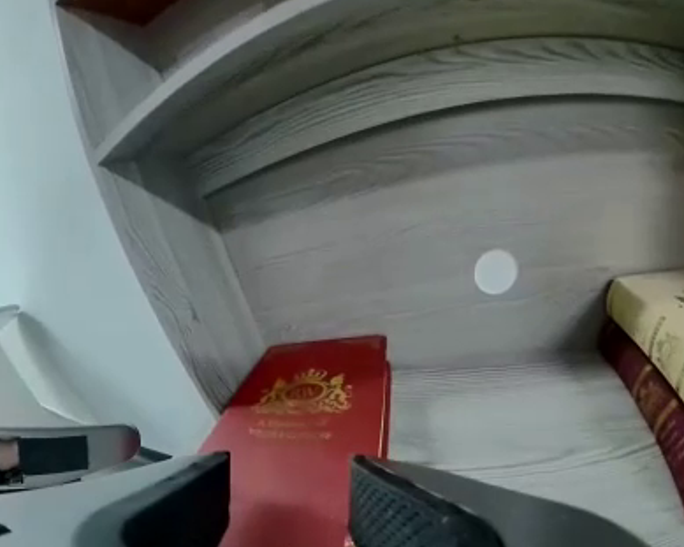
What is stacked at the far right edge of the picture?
Two books
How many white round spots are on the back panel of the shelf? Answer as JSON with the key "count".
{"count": 1}
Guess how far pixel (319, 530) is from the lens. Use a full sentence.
Relative to the camera, pixel (319, 530) sits at a depth of 11 cm.
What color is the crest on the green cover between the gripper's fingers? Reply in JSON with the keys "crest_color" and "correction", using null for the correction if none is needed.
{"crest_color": "gold", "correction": "The cover is red, not green."}
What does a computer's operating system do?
It manages the computer's hardware and lets other programs run on it.
